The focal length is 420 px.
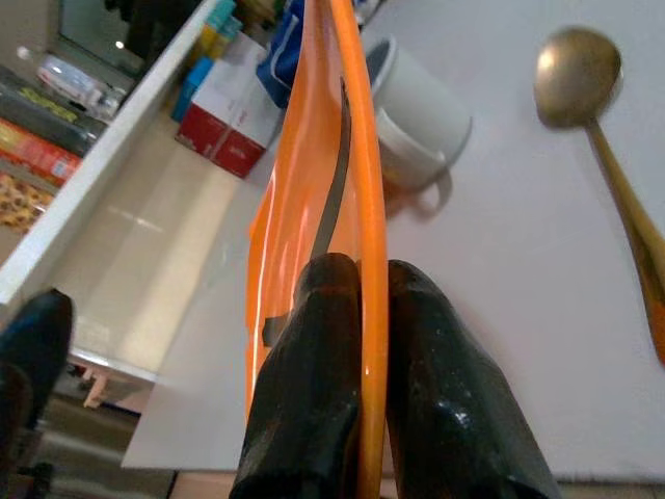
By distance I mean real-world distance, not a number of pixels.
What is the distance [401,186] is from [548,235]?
139 millimetres

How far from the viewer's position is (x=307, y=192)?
0.165 m

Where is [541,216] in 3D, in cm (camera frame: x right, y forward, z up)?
(9.6, 19.4, 1.3)

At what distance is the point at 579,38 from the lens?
21.2cm

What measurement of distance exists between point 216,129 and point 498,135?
80.0 centimetres

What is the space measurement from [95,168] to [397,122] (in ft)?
2.008

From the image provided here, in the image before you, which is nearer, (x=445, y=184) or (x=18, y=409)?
(x=18, y=409)

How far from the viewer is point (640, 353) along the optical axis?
0.435 feet

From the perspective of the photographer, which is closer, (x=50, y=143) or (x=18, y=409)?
(x=18, y=409)

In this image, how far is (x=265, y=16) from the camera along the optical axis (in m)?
1.070

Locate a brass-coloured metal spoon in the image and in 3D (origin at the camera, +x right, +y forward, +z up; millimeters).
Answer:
(593, 126), at (118, 190, 53)

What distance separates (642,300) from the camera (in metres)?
0.141

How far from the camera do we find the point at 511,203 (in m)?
0.216

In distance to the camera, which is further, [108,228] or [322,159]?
[108,228]

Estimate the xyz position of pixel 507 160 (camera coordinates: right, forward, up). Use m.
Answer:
(0.097, 0.233, 0.046)

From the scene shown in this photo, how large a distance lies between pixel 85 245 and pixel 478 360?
3.046 feet

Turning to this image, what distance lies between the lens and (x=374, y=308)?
0.216ft

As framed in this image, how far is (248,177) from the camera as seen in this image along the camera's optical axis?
97.8 cm
